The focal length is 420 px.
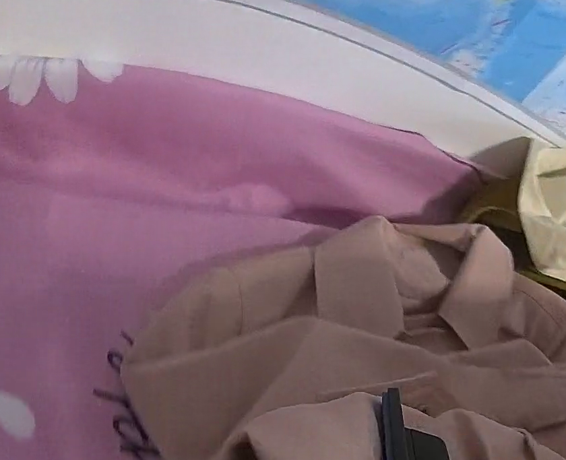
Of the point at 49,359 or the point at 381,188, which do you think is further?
the point at 381,188

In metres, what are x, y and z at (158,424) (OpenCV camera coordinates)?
(-0.074, 0.103, 0.205)

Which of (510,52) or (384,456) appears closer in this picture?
(384,456)

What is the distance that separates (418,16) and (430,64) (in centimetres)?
5.2

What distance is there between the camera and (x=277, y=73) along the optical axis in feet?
1.12

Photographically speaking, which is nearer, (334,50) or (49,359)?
(49,359)

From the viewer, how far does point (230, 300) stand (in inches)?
10.23

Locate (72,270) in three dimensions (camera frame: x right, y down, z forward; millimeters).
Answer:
(-148, 22, 262)

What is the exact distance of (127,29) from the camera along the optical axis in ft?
0.96

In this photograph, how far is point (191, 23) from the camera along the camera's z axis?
0.975ft

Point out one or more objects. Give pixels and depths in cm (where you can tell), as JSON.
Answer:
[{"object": "pink daisy-print bedsheet", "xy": [55, 282], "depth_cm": 25.2}, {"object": "dusty-pink jacket", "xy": [372, 322]}]

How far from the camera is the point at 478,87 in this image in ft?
1.17

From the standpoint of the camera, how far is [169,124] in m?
0.34

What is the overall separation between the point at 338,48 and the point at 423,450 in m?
0.32

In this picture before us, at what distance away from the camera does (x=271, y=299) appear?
274 mm

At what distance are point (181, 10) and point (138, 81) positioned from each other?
0.218 ft

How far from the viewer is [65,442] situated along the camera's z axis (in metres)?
0.19

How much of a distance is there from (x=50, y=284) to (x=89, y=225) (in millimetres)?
57
